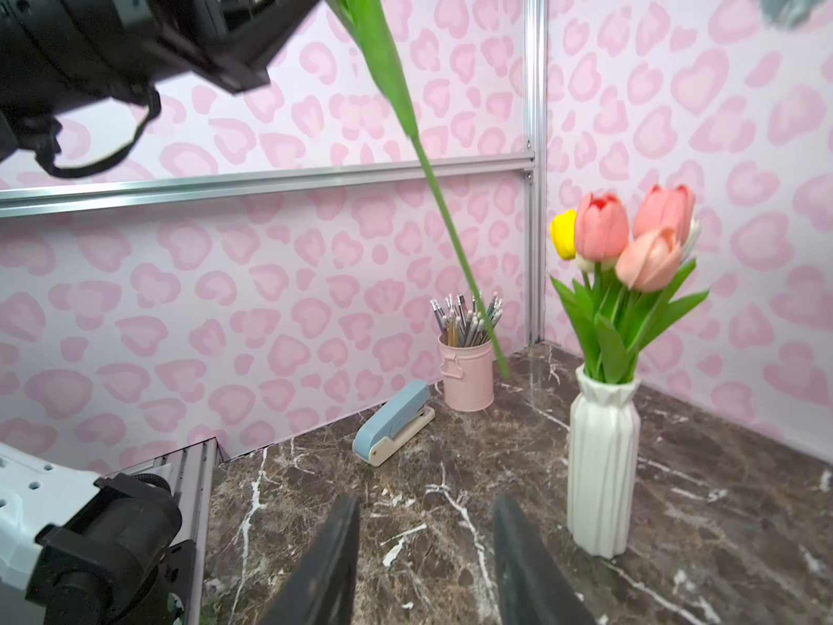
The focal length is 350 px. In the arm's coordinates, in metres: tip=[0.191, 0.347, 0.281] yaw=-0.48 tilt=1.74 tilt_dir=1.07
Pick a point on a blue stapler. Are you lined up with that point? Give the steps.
Blue stapler: pixel (395, 423)
Spot straight below the gripper: below the image
Error right in the image ~ -0.069 m
Error up in the image ~ 0.384 m
Image right, in the arm's axes = (cos(yaw), sin(yaw)) = (cos(-0.48), sin(-0.48)) = (0.887, -0.462)
Image up, in the arm's axes = (-sin(yaw), cos(yaw)) = (0.462, 0.887)
Move = error right * image right + error up * image up = -0.069 * (0.887, -0.462) + 0.384 * (0.462, 0.887) = (0.116, 0.372) m
Target = tip + move = (0.191, 0.347) + (0.116, 0.372) = (0.307, 0.719) m
Length of the move = sqrt(0.116**2 + 0.372**2) = 0.390 m
Lined up (within 0.02 m)? 0.390 >= 0.02, so no
